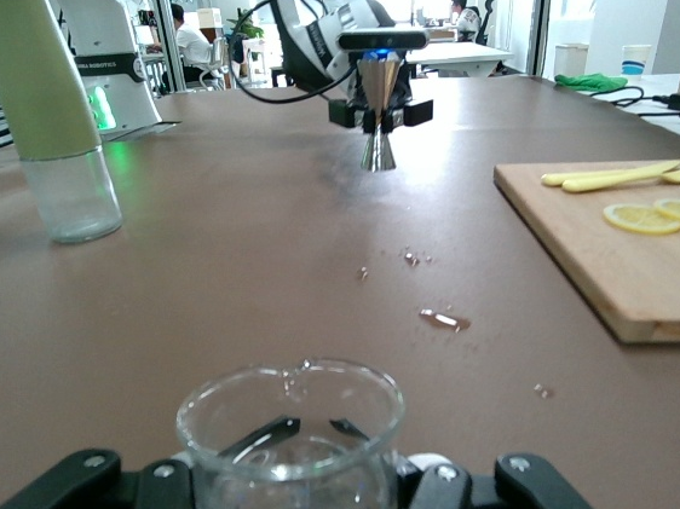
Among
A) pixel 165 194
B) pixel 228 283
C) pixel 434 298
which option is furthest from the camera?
pixel 165 194

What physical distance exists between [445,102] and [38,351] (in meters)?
1.00

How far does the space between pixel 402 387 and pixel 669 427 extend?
12.8 cm

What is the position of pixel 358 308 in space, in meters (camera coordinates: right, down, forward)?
(0.013, 0.038, 0.325)

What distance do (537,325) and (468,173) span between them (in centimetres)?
33.3

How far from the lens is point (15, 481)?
0.21m

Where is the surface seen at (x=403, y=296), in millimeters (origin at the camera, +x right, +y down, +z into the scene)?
(46, 30, 335)

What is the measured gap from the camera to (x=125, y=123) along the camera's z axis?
0.94m

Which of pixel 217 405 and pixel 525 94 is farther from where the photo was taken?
pixel 525 94

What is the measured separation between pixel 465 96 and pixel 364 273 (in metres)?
0.93

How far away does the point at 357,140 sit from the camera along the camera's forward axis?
784 mm

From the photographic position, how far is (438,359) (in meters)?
0.27

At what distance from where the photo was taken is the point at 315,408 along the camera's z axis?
7.33 inches

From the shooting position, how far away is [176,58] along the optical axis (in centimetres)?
157.2

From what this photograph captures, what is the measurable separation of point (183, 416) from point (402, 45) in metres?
0.47

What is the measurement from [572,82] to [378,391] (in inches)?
50.91

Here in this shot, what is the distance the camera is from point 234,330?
0.31 metres

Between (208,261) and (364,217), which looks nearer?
(208,261)

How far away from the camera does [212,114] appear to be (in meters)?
1.12

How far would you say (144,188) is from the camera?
2.021 ft

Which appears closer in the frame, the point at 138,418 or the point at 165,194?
the point at 138,418

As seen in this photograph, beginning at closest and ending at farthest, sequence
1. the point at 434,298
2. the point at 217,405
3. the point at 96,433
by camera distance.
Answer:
1. the point at 217,405
2. the point at 96,433
3. the point at 434,298

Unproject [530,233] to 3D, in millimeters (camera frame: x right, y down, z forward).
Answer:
(171, -18, 417)
